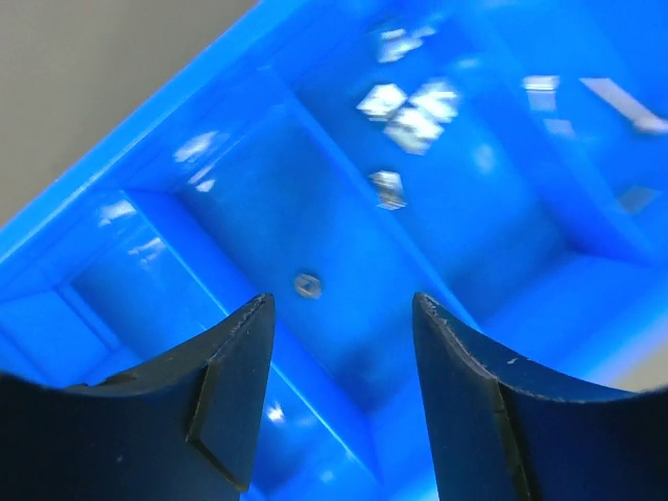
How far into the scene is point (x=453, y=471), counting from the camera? 9.3 centimeters.
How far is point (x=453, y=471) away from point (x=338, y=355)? 15.4 centimeters.
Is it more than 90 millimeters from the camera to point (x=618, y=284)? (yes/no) Yes.
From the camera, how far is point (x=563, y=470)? 5.3 centimeters.
